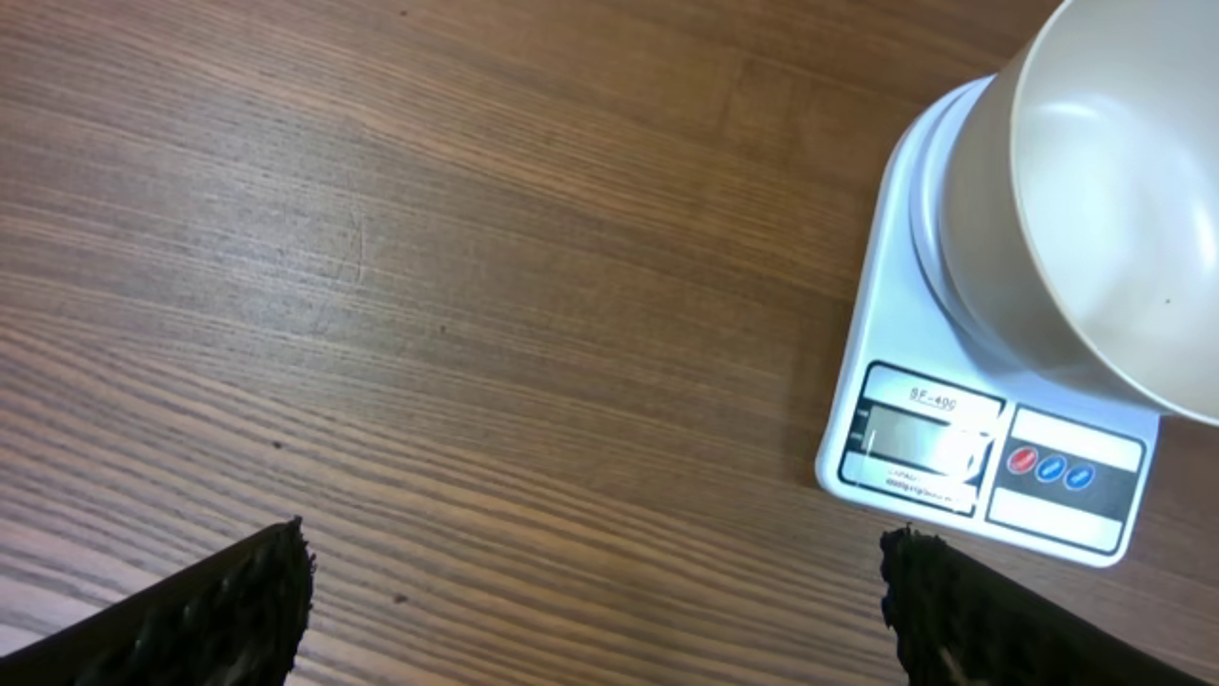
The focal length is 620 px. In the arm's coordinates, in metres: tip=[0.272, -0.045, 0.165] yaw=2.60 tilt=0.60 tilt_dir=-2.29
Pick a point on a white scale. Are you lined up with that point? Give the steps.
White scale: at (966, 446)
Spot straight below the gripper: (561, 475)
Offset right in the picture ≈ 0.178 m
Offset up in the picture ≈ 0.013 m
Picture right, in the arm's axes = (cos(yaw), sin(yaw)) = (cos(2.60), sin(2.60)) = (-0.857, 0.516)
Picture up, in the arm's axes = (-sin(yaw), cos(yaw)) = (-0.516, -0.857)
Move = offset right × picture right + offset up × picture up = 0.178 × (-0.857, 0.516) + 0.013 × (-0.516, -0.857) = (-0.159, 0.081) m
New position = tip + move = (0.272, -0.045) + (-0.159, 0.081) = (0.113, 0.036) m
Length of the move = √((-0.159)² + 0.081²) = 0.178 m
Lined up (within 0.02 m)? 0.178 ≥ 0.02, so no
